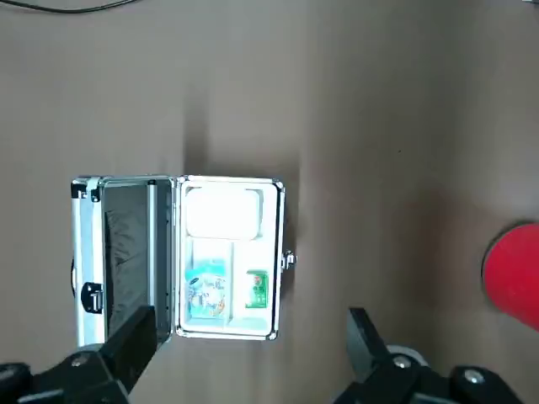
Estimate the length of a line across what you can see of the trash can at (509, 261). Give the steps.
Physical size ≈ 16.6 cm
Opposite edges: (509, 225), (509, 316)
Apparent size = 316 - 225 = 91 px
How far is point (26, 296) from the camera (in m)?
0.628
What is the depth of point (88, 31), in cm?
57.7
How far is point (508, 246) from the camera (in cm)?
58.0
